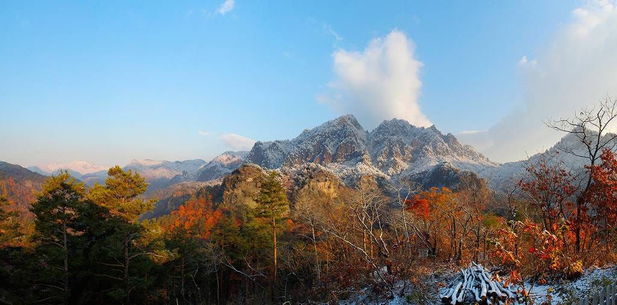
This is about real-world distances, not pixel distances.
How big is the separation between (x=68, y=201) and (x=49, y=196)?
144cm

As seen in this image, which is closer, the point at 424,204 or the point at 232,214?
the point at 424,204

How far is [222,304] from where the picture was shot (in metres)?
26.9

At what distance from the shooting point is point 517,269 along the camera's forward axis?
27.1 feet

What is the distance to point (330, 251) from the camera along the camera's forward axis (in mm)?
24922

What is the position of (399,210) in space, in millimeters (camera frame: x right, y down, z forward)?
(8383, 5339, 25672)

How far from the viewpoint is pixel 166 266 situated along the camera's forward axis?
25.5 m

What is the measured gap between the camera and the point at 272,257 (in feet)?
82.0

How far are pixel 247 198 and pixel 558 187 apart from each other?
224ft

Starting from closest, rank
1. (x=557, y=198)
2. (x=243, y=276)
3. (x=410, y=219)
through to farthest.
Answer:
(x=557, y=198) → (x=410, y=219) → (x=243, y=276)

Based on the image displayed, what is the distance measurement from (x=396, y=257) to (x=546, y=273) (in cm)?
484

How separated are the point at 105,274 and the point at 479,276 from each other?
20985 mm

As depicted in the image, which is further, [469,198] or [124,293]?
[469,198]

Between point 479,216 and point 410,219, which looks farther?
point 410,219

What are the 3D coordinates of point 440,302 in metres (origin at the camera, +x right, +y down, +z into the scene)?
(4.35, 4.94, 9.20)

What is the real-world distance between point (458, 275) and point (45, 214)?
22.2 m

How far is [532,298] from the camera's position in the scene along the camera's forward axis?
720cm

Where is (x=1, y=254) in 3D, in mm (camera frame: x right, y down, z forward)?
(-20350, 6730, 18531)

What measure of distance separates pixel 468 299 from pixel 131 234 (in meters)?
18.5

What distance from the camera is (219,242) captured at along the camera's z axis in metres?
27.5

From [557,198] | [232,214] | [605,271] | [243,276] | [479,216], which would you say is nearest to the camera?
[605,271]

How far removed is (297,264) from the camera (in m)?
22.8

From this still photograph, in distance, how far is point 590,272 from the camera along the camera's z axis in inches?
321
